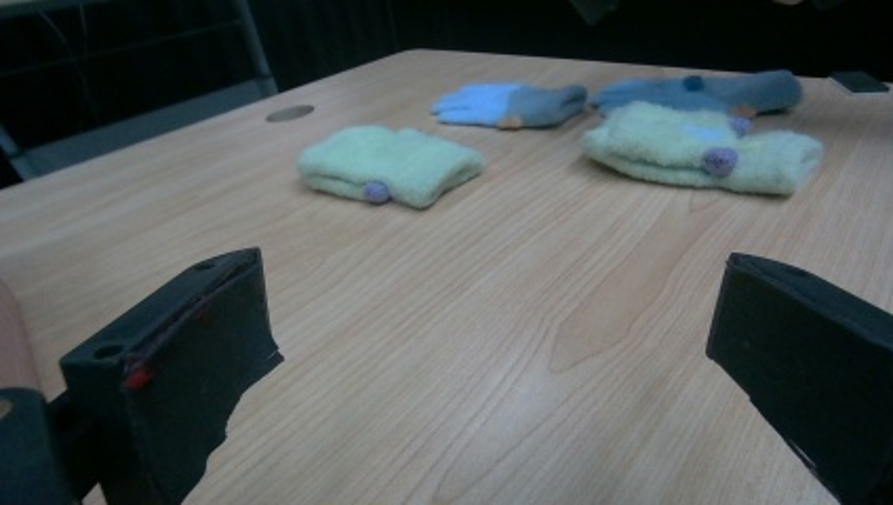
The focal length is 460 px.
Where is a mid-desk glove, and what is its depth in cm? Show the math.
Position in the image: (506, 106)
Edge pixels: (432, 106), (582, 106)
Span in pixels = 582 - 432 = 150 px
Physical span: about 12.7 cm
Distance from the camera = focal length * physical span / span in pixels = 460 * 12.7 / 150 = 38.9 cm
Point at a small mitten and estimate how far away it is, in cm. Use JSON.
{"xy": [763, 91], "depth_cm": 31.1}
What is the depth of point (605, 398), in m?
0.150
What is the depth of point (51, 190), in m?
0.378
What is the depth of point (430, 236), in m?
0.243
